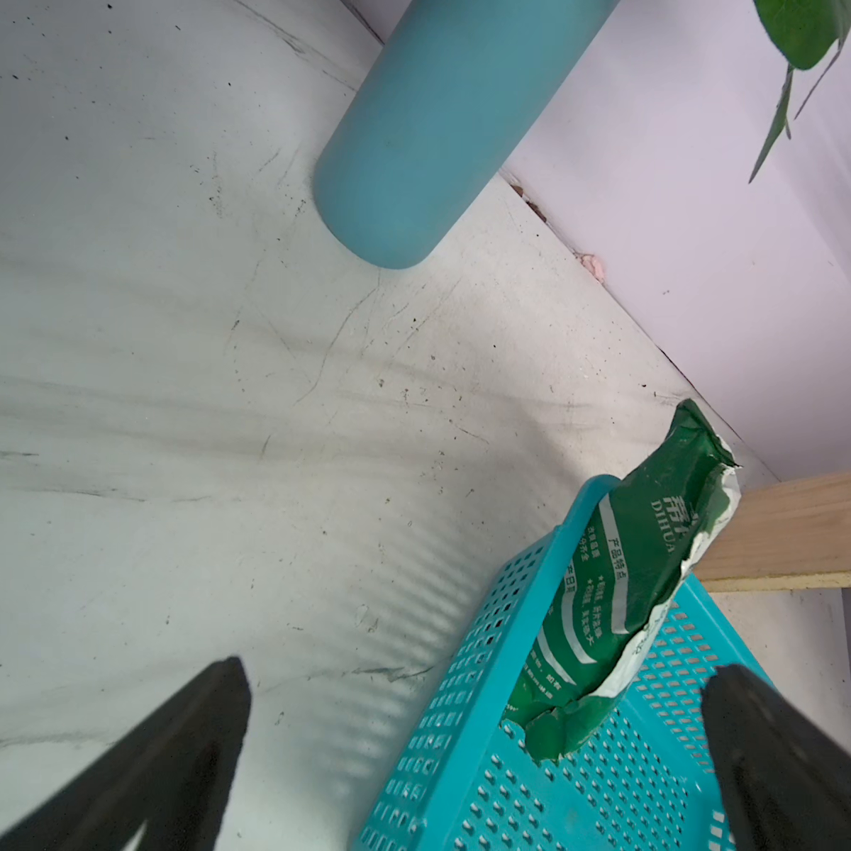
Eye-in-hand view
(1) left/right distance from the fingertips to the teal basket near x=568, y=808
A: right by 2.3 inches
B: left by 2.3 inches
Solution: A
(2) How far does the TCP still need to travel forward to reach the level of the teal basket near x=568, y=808?
A: 2.2 inches
B: 1.0 inches
C: 0.5 inches
D: 4.7 inches
Solution: D
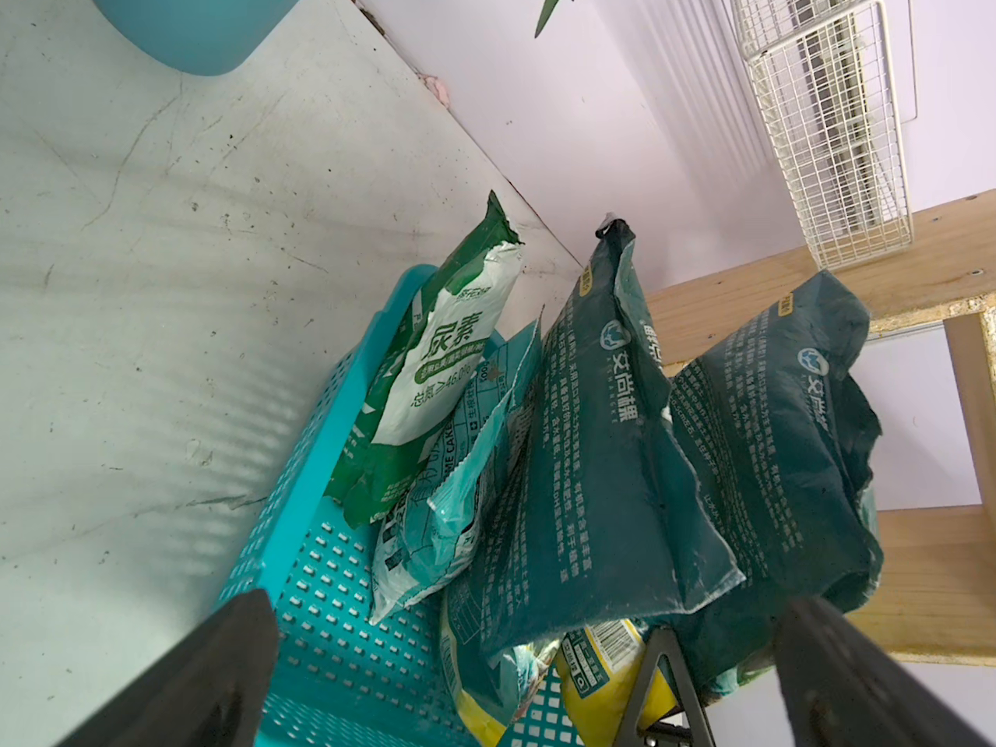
(3) left/right distance from the fingertips to the bag near x=434, y=355
A: right by 2.1 inches
B: left by 2.1 inches
Solution: B
(4) How far does the TCP still need to travel forward to reach the level of the bag near x=434, y=355?
A: 7.1 inches
B: 17.7 inches
C: 11.3 inches
Solution: A
